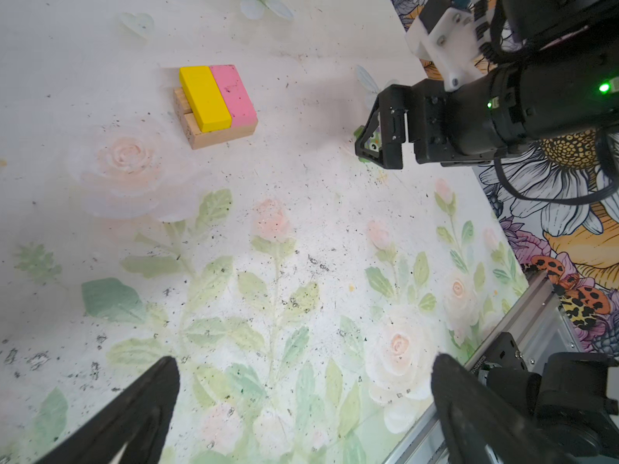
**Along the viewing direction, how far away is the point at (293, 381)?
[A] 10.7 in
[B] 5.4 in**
[A]

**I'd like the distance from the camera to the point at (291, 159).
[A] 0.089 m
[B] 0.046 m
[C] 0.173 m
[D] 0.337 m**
[D]

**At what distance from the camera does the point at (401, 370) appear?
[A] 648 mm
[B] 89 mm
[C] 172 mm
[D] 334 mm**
[D]

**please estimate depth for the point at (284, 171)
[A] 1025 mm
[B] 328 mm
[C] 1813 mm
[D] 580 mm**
[B]

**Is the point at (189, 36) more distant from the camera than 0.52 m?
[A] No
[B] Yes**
[A]

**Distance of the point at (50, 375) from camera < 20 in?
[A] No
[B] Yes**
[B]

